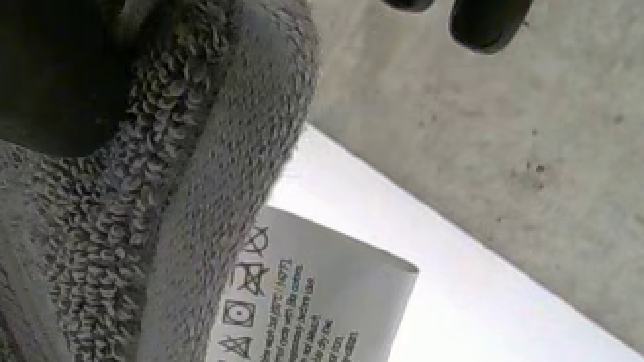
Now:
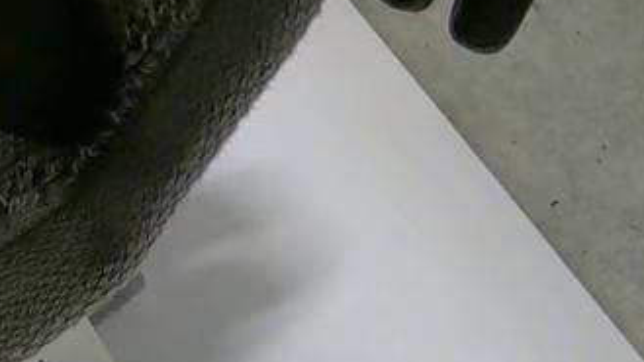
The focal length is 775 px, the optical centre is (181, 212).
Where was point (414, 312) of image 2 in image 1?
out of view
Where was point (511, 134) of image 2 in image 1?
out of view
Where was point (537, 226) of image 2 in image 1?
out of view
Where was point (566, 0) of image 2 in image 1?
out of view
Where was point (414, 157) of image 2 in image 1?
out of view
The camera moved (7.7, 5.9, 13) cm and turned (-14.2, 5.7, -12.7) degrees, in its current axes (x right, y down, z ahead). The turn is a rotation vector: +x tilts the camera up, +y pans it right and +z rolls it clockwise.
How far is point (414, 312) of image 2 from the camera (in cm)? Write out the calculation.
In image 1: out of view, so can't triangulate
Depth by eye ≈ 33.3 cm
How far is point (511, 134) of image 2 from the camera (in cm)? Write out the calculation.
In image 1: out of view, so can't triangulate
Depth by eye ≈ 49.9 cm
